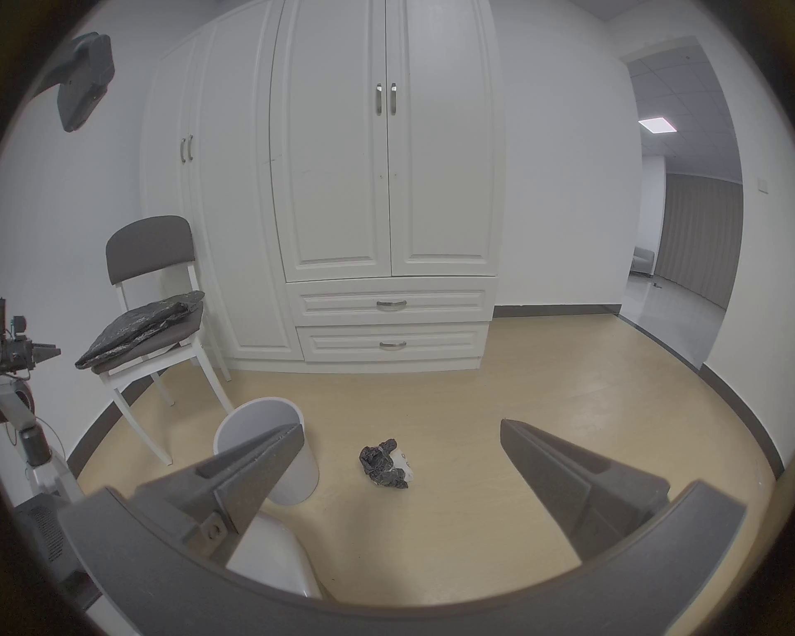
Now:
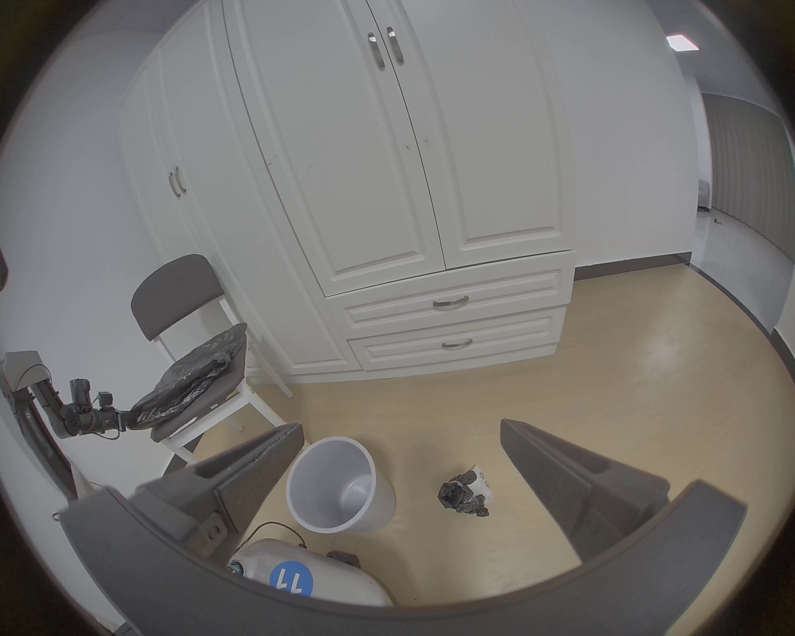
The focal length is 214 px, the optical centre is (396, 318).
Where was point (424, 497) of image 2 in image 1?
[346, 475]
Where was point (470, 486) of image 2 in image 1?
[390, 454]
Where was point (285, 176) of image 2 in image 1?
[282, 173]
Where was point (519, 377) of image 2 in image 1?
[446, 383]
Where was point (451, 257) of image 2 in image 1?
[397, 266]
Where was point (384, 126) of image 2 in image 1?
[367, 157]
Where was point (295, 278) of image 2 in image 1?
[264, 260]
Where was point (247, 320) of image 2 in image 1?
[206, 291]
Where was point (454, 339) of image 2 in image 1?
[390, 340]
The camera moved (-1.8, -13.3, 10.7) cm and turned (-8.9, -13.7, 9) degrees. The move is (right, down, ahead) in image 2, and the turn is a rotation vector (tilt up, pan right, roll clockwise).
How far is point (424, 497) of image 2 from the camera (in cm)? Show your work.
In image 1: (346, 475)
Lens distortion: too large to triangulate
Estimated depth: about 50.2 cm
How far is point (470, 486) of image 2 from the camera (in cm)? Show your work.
In image 1: (390, 454)
Lens distortion: too large to triangulate
Estimated depth: about 40.3 cm
